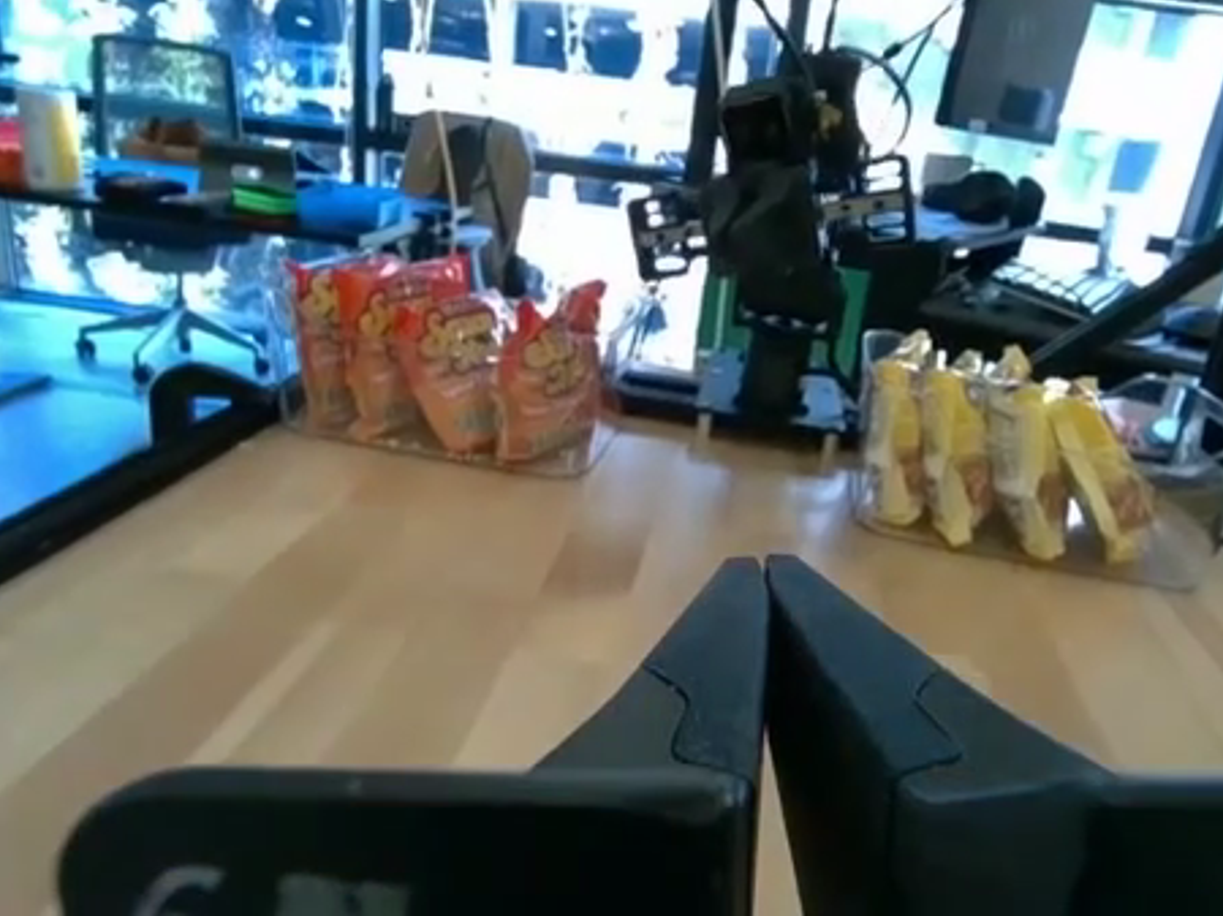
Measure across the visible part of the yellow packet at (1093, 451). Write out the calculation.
True size: about 11.6 cm
Opposite edges: (1065, 395), (1143, 551)
Size in pixels = sqrt((1143 - 1065)^2 + (551 - 395)^2) = 174 px
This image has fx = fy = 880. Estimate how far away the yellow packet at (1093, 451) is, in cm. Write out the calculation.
Distance = focal length * true size / size in pixels = 880 * 11.6 / 174 = 58.7 cm
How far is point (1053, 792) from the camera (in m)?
0.039
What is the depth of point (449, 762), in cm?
34.8
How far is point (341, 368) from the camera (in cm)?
62.4
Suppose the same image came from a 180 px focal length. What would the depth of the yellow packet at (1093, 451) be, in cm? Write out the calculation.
Distance = focal length * true size / size in pixels = 180 * 11.6 / 174 = 12.0 cm
